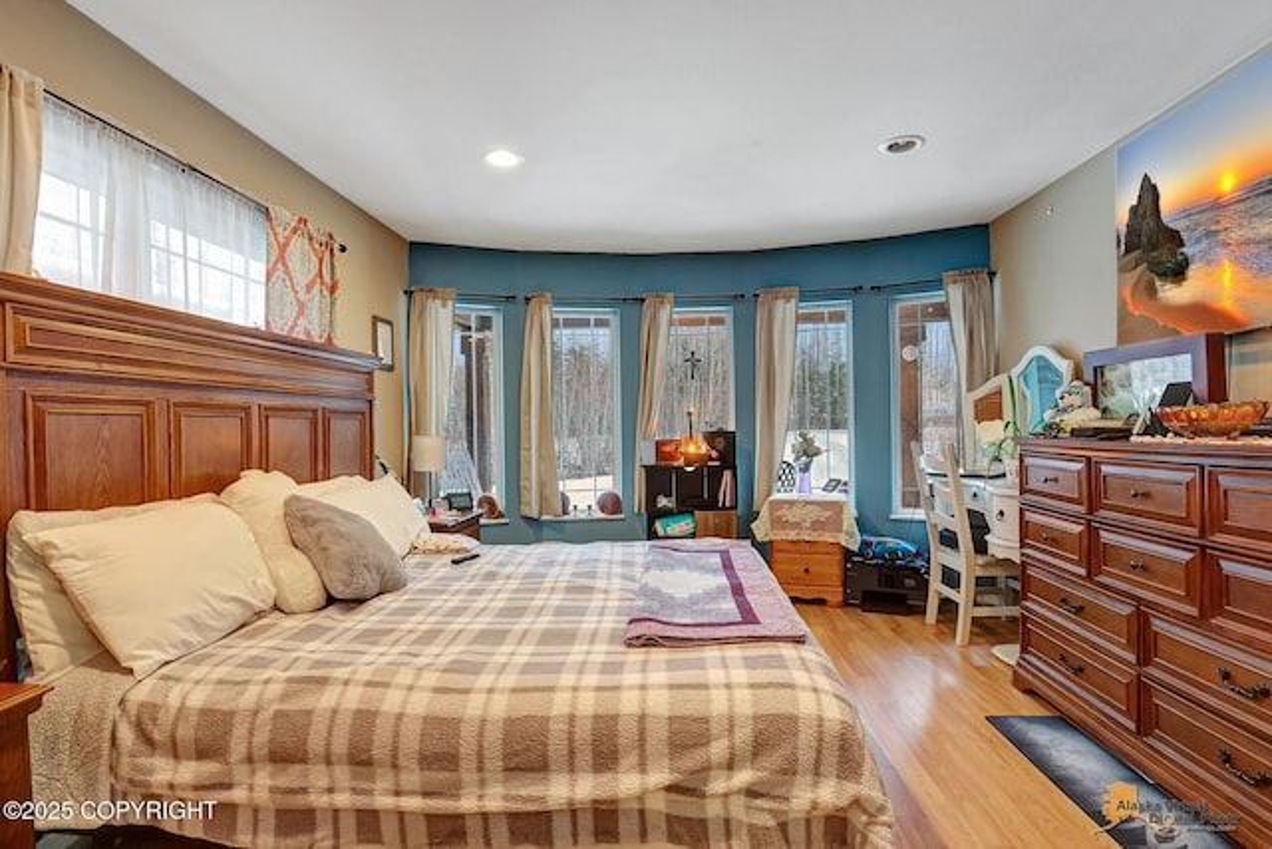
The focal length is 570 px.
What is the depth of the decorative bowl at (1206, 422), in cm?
179.5
